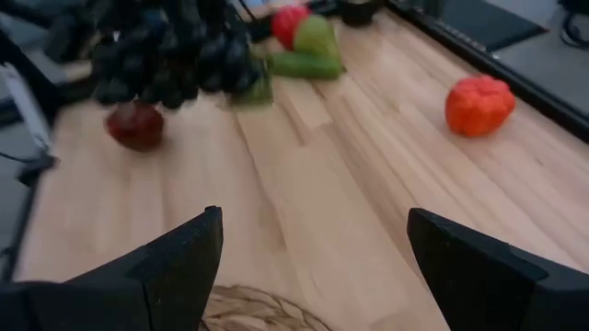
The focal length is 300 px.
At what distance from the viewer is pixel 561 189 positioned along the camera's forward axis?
332 millimetres

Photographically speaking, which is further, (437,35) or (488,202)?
(437,35)

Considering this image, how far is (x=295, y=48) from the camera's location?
1.756 feet

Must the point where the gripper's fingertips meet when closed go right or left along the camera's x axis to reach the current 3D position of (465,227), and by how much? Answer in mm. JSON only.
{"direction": "right", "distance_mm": 40}

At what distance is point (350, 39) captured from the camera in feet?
1.950

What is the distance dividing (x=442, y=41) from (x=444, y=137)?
23.7cm

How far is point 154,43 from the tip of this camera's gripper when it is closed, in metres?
0.189

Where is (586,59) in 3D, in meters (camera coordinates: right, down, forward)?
(1.662, -0.618, 1.678)

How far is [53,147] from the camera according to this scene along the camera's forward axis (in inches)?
20.88

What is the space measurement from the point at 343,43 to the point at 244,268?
1.539 ft

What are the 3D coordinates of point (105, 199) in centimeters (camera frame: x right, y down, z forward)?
(-27.3, 4.5, 43.3)

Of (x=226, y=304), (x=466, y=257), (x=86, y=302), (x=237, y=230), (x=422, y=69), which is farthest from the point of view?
(x=422, y=69)

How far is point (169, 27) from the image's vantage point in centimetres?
21.5

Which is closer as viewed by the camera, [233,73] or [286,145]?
[233,73]

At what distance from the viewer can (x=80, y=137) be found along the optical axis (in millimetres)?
537

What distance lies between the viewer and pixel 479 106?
36.3 centimetres

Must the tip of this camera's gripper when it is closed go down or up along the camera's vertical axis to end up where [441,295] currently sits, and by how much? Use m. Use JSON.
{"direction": "down", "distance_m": 0.019}

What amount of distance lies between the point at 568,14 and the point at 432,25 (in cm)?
221.4

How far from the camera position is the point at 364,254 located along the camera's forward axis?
12.69 inches

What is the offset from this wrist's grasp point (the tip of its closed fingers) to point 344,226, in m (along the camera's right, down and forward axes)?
(0.050, 0.049, 0.238)

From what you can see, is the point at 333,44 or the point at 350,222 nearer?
the point at 350,222

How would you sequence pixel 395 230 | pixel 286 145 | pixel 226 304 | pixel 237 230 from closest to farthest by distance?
1. pixel 226 304
2. pixel 395 230
3. pixel 237 230
4. pixel 286 145

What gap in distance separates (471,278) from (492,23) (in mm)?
2619

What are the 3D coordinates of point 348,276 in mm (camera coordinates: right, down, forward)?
(58, 113, 311)

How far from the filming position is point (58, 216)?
42.7 cm

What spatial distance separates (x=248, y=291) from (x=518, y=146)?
1.225 ft

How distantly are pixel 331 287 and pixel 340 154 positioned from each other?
0.587 feet
